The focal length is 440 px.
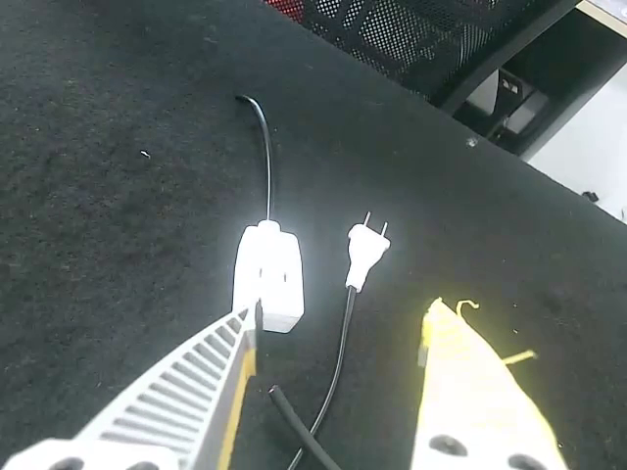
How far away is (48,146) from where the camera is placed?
0.233 metres

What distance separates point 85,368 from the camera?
6.90 inches

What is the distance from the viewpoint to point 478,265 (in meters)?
0.296

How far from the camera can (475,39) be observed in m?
0.482

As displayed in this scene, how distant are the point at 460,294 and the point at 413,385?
0.250ft

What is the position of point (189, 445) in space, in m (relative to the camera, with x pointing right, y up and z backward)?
(-0.019, -0.037, -0.077)

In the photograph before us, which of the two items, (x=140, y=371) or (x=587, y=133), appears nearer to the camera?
(x=140, y=371)

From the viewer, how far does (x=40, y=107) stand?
24.7cm

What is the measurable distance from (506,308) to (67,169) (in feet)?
0.869

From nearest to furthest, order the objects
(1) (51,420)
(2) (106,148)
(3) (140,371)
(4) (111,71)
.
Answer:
(1) (51,420)
(3) (140,371)
(2) (106,148)
(4) (111,71)

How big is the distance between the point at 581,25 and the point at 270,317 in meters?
1.565

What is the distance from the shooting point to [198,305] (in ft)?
0.681

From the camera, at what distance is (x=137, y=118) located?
0.878ft

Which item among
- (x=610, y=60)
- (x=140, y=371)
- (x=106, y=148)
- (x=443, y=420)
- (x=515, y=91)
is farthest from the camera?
(x=515, y=91)

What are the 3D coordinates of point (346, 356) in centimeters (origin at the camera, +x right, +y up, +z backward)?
(2.1, -6.2, -21.9)

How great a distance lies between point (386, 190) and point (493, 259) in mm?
86

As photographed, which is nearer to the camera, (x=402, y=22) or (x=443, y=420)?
(x=443, y=420)

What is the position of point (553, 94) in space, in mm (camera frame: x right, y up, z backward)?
(803, 437, -1437)

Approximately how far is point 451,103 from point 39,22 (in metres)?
0.427

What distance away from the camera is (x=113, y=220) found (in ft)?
0.720

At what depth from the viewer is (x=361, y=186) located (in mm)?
304

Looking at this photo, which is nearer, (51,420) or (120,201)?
(51,420)

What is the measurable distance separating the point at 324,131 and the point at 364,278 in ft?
0.416
